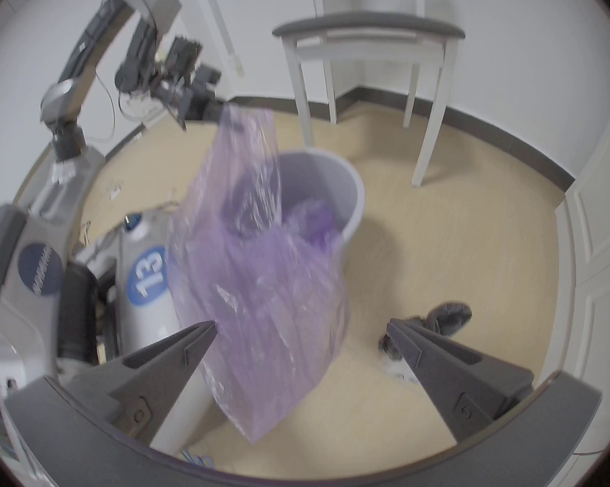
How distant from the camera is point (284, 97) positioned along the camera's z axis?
0.82 meters

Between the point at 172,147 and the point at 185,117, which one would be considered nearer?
the point at 185,117

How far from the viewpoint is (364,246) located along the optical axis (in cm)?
46.3

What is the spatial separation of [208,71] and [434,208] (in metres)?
0.62

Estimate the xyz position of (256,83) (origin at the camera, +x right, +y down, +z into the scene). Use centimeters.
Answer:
(-28.1, -92.8, 84.2)

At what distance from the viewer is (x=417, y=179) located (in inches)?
19.44

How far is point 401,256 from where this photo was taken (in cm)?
43.2

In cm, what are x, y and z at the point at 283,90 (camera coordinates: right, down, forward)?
(-10.6, -79.0, 78.1)

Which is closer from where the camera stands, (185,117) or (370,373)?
(185,117)

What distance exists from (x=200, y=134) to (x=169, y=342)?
137.0 cm

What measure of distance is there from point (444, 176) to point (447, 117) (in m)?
0.41

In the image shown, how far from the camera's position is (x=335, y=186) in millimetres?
322

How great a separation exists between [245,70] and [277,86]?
0.27m

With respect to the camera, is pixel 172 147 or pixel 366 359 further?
pixel 172 147

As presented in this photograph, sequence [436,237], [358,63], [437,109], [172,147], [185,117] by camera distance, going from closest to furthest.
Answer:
[185,117] < [437,109] < [436,237] < [358,63] < [172,147]

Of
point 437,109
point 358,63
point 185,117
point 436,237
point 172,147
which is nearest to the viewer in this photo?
point 185,117

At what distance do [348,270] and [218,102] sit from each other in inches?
17.34

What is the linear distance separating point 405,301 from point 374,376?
6.80 inches

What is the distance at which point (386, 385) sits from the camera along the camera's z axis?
12.25 inches

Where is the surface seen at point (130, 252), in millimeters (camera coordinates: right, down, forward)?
(-294, 20, 242)

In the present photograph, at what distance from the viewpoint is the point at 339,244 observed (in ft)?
0.68

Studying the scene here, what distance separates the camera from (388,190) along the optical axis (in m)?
0.53

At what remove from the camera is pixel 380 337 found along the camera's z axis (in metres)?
0.36
